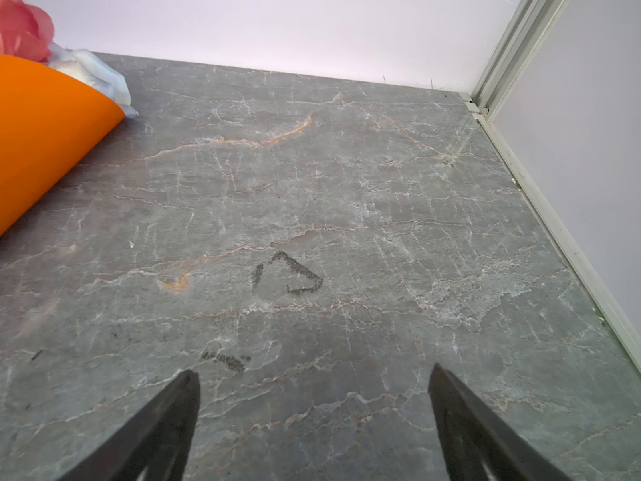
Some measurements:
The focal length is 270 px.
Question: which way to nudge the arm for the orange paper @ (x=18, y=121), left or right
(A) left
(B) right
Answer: A

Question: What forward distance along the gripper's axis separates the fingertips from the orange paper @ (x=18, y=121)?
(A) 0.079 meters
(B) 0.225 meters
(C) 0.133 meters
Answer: C

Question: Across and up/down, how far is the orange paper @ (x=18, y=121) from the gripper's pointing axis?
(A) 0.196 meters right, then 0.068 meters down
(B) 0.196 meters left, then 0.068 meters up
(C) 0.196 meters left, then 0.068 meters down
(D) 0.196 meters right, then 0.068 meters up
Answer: B

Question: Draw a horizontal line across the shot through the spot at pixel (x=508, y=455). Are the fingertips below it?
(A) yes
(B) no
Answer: B

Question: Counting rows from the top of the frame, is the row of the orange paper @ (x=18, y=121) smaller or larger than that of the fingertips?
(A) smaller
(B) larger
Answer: A

